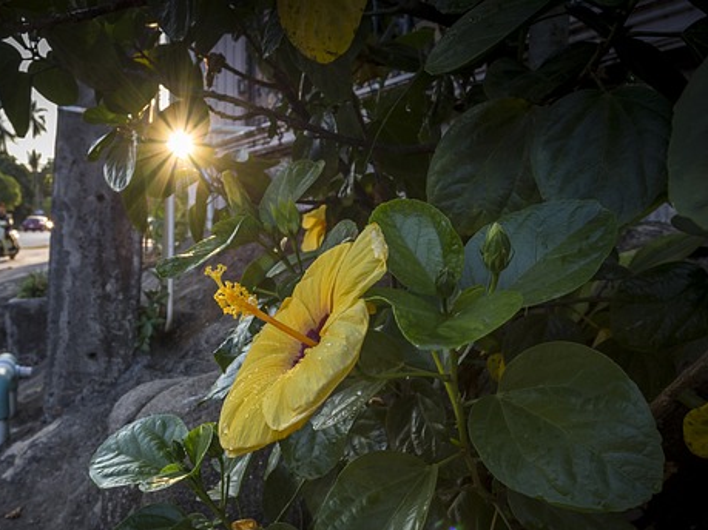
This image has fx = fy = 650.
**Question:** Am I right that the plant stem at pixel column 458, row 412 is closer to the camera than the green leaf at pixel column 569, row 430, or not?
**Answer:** no

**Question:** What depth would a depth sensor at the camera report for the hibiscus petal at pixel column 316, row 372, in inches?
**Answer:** 11.5

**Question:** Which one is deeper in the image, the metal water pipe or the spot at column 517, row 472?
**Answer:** metal water pipe

